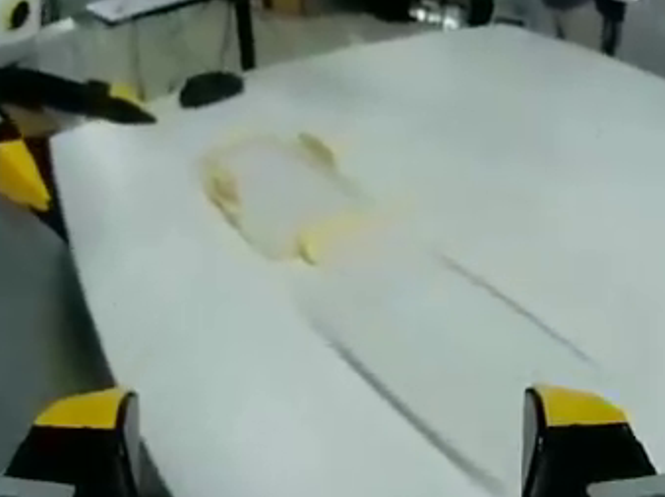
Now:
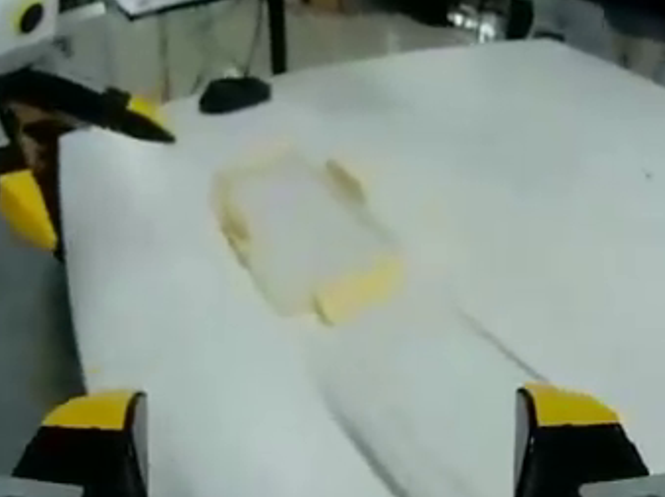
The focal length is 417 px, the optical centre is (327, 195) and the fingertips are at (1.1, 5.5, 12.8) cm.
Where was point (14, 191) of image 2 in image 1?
[8, 158]
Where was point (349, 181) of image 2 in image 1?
[323, 150]
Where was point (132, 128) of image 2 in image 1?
[116, 115]
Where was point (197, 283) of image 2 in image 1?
[192, 241]
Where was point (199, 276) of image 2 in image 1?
[190, 238]
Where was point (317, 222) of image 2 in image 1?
[297, 186]
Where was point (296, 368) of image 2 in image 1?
[288, 303]
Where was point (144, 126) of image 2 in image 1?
[127, 110]
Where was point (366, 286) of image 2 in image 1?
[345, 233]
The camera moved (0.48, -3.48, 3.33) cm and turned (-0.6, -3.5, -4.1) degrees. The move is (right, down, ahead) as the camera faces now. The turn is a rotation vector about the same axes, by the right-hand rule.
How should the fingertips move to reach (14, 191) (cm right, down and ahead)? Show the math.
Same point in image 1: (8, 158)
Lens distortion: too large to triangulate
Depth by eye ≈ 17.9 cm
Right of the camera ≈ -16.9 cm
Down from the camera ≈ -0.2 cm
From the fingertips = (right, down, depth) − fingertips = (-16.9, -0.2, 17.9) − (1.1, 5.5, 12.8) = (-18.0, -5.7, 5.1) cm
Between the fingers? no
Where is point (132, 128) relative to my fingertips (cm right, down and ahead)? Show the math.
Same point in image 1: (116, 115)
Lens distortion: too large to triangulate
Depth by eye ≈ 28.2 cm
Right of the camera ≈ -14.4 cm
Down from the camera ≈ -4.9 cm
From the fingertips = (right, down, depth) − fingertips = (-14.4, -4.9, 28.2) − (1.1, 5.5, 12.8) = (-15.5, -10.4, 15.4) cm
Between the fingers? no
